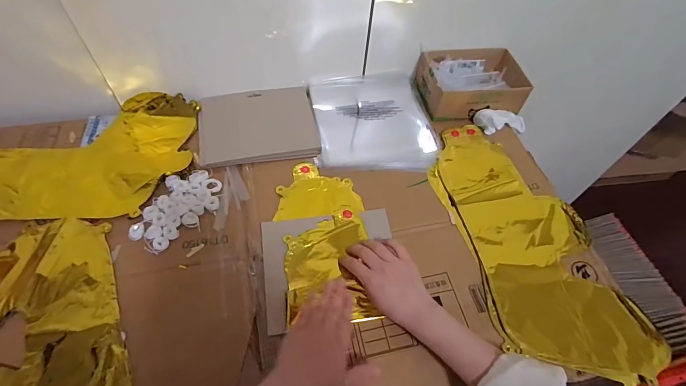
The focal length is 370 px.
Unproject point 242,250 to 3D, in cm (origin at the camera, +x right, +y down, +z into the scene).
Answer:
(-14.5, 8.3, 52.8)

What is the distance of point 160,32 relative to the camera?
0.595 metres

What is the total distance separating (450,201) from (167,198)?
450mm

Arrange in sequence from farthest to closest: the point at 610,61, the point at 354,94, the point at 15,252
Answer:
the point at 610,61 > the point at 354,94 > the point at 15,252

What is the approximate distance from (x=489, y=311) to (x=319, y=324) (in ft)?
0.807

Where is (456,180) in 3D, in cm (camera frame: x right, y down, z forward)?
(19.4, -2.1, 62.4)

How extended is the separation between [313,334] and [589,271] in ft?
1.431

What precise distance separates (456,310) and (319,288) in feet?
0.637

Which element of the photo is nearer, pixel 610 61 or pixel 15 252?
pixel 15 252

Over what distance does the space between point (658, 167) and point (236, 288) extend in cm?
187.3

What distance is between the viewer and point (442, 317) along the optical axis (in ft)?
1.464

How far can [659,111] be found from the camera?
1.160 m

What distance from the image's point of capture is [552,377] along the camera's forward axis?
389 mm

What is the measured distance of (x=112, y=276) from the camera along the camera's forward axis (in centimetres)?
49.2

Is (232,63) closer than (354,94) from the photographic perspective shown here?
Yes

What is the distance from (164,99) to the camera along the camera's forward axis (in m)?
0.672

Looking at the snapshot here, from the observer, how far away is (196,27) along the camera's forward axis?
60.7 cm

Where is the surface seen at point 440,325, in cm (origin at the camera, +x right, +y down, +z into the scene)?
(11.7, 16.0, 44.2)

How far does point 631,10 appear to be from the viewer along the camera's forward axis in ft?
3.460

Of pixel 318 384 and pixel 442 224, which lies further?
pixel 442 224

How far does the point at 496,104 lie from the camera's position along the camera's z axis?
706mm

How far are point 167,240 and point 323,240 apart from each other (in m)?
0.225

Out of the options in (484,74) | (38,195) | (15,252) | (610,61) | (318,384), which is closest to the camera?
(318,384)
